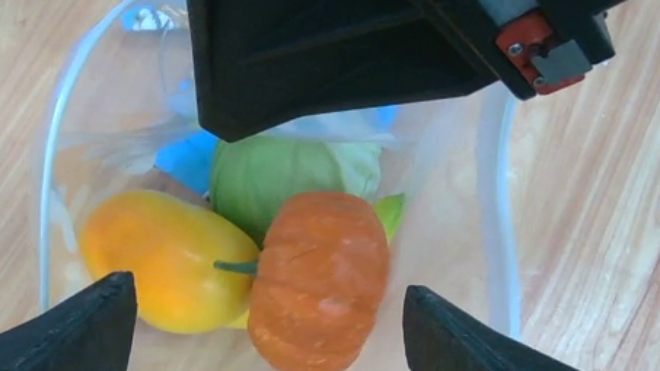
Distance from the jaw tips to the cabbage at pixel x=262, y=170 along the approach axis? Approx. 4.8 in.
